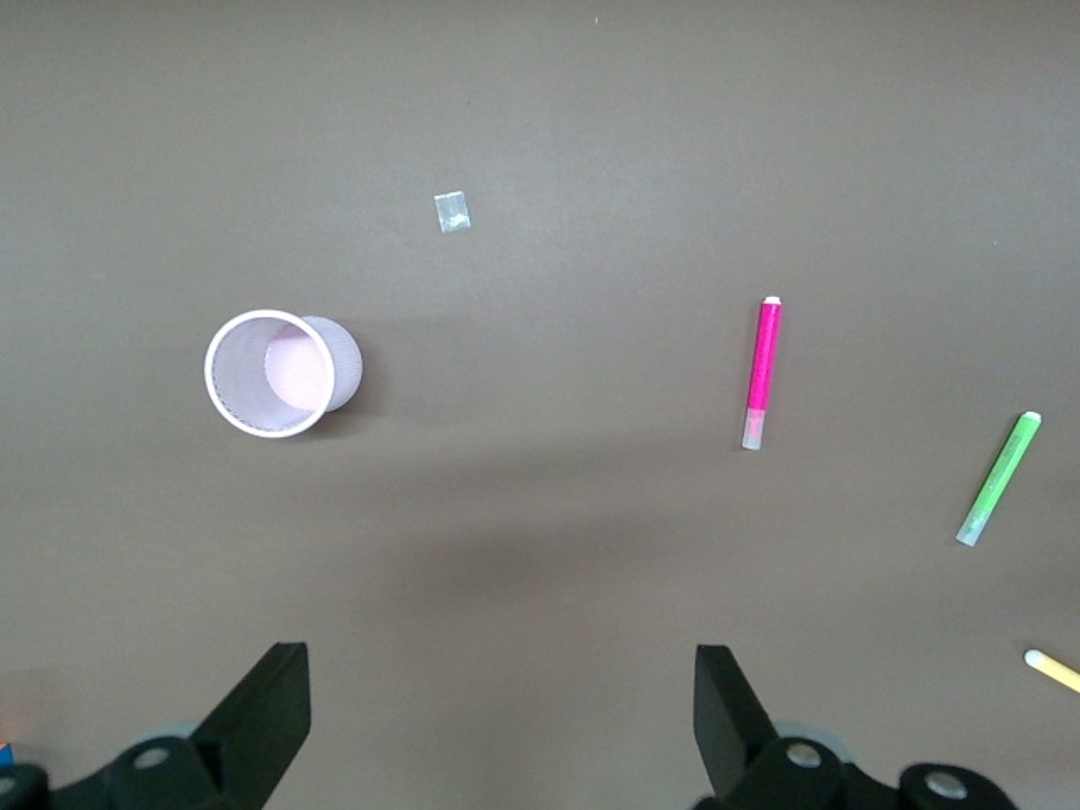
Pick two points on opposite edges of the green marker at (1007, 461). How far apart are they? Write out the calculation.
Real size ~ 12.9 cm
Endpoints: (965, 542), (1034, 412)
Size in pixels = sqrt((1034 - 965)**2 + (542 - 412)**2) = 147 px
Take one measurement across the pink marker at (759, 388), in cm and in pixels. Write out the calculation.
Real size ~ 13.1 cm
Endpoints: (751, 449), (773, 297)
Size in pixels = sqrt((773 - 751)**2 + (449 - 297)**2) = 154 px
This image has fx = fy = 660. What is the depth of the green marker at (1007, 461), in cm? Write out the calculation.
Depth = focal length * real size / size in pixels = 660 * 12.9 / 147 = 57.9 cm
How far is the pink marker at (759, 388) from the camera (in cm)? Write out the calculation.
Depth = focal length * real size / size in pixels = 660 * 13.1 / 154 = 56.1 cm
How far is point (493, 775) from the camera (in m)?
0.62
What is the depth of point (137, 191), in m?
0.52
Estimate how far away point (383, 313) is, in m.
0.55
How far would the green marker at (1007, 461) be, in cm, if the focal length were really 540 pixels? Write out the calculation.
Depth = focal length * real size / size in pixels = 540 * 12.9 / 147 = 47.4 cm
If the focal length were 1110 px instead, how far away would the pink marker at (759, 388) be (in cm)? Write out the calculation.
Depth = focal length * real size / size in pixels = 1110 * 13.1 / 154 = 94.4 cm
